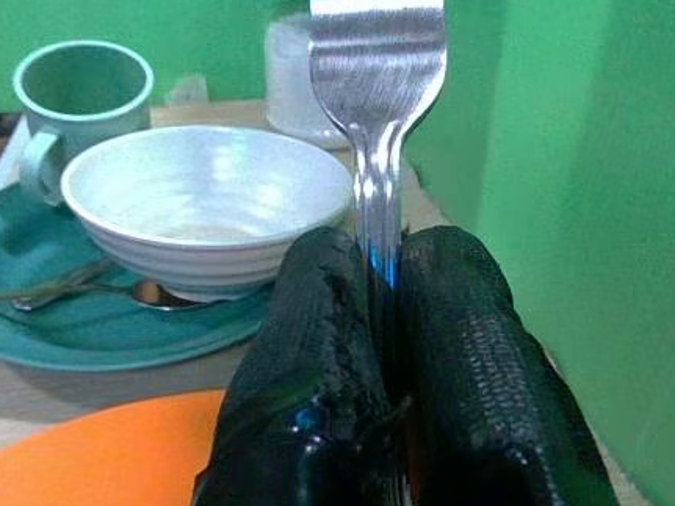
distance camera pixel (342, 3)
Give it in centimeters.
11
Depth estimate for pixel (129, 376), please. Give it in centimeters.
29
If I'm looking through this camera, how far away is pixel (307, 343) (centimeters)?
7
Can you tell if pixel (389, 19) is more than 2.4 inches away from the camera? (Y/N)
Y.
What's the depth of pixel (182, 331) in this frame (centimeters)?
30
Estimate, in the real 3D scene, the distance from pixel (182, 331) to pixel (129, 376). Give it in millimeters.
31
